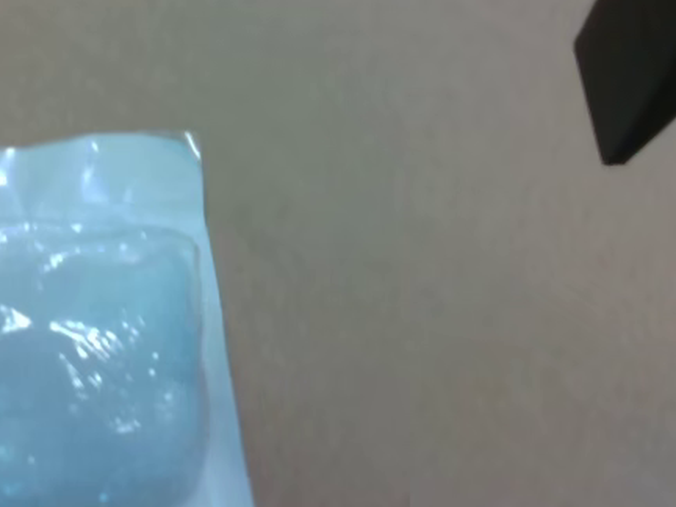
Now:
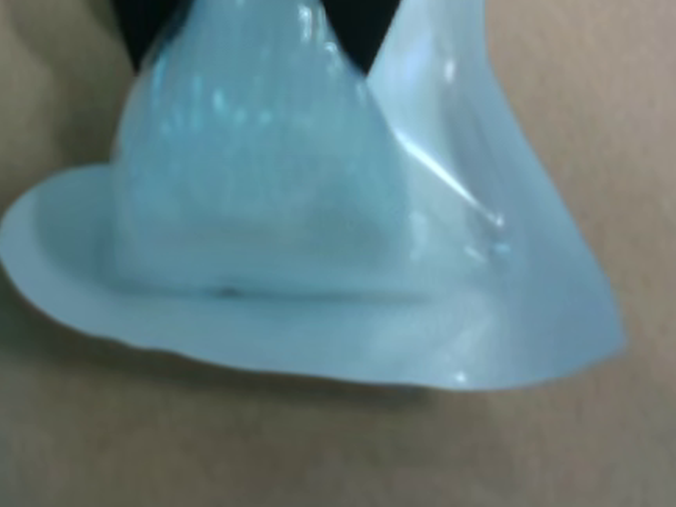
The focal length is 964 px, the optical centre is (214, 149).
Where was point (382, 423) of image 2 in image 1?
out of view
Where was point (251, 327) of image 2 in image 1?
out of view
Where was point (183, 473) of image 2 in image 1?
out of view
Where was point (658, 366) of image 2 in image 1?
[283, 486]
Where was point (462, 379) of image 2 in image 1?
out of view
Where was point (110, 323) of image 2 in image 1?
out of view
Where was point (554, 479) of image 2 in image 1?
out of view
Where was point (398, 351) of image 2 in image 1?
out of view
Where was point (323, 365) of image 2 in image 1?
out of view
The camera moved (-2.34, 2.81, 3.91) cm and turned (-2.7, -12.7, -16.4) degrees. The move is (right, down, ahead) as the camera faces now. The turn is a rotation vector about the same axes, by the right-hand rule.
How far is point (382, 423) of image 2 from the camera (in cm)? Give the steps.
Same point in image 1: out of view, so can't triangulate
Depth by eye ≈ 11.2 cm
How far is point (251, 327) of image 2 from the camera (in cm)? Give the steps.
Same point in image 1: out of view, so can't triangulate
Depth by eye ≈ 10.8 cm
